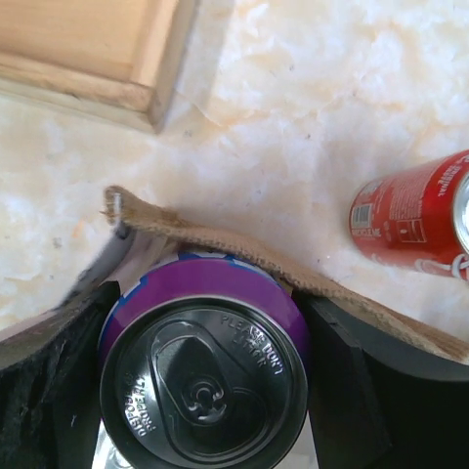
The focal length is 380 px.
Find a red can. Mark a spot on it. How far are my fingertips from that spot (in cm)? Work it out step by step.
Where the fingertips would meet: pixel (209, 289), depth: about 14.9 cm
Red can: pixel (449, 215), depth: about 16.8 cm
Ahead = object depth - fingertip depth = 16.8 - 14.9 = 1.9 cm
Right of the fingertips: about 10.6 cm
Down from the fingertips: about -3.0 cm
Straight-line distance = sqrt(ahead^2 + right^2 + down^2) = sqrt(1.9^2 + 10.6^2 + (-3.0)^2) = 11.2 cm
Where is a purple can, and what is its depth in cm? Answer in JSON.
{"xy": [204, 349], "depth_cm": 9.8}
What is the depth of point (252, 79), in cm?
27.7
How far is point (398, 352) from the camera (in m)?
0.08
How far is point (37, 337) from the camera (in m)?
0.09
